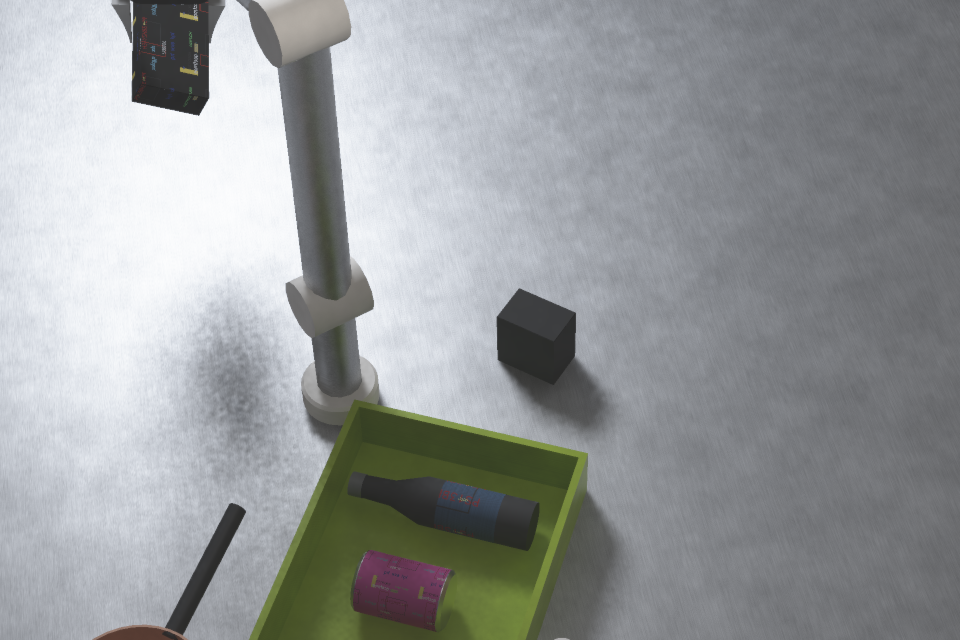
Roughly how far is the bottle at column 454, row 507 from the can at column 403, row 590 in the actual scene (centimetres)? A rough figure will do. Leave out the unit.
14

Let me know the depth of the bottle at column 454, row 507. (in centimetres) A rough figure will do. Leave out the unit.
239

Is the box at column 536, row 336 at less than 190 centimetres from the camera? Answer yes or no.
no

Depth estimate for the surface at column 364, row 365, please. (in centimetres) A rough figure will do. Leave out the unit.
257

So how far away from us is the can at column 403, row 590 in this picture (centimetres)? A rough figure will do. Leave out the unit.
230

